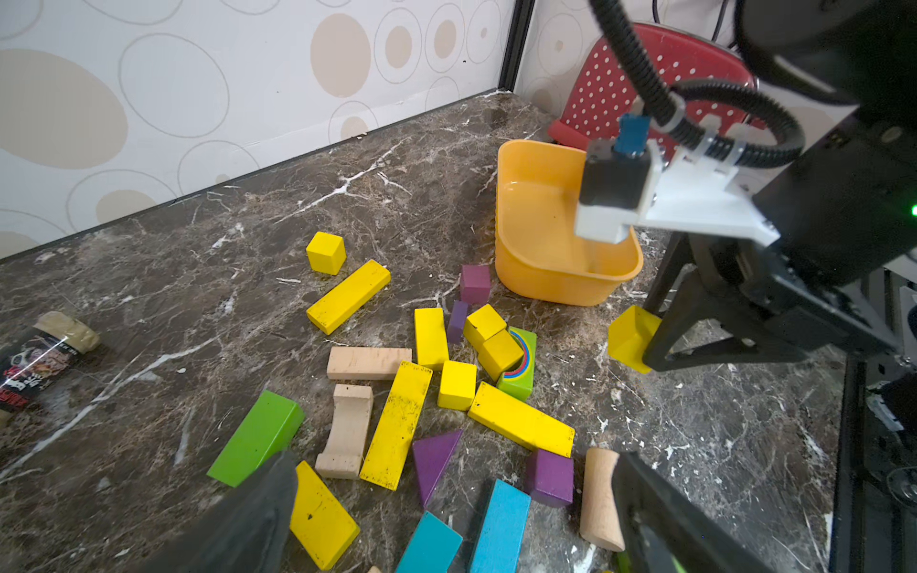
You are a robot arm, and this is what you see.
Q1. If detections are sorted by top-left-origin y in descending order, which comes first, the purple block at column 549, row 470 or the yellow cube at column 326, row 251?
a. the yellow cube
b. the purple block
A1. b

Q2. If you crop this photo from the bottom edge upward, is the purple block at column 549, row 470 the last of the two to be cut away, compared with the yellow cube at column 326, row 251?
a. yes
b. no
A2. b

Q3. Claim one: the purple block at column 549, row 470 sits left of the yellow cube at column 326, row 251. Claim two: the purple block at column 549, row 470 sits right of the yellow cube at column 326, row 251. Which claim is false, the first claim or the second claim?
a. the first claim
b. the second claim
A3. a

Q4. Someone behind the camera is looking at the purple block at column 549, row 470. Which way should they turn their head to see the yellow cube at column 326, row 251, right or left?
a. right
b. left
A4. b

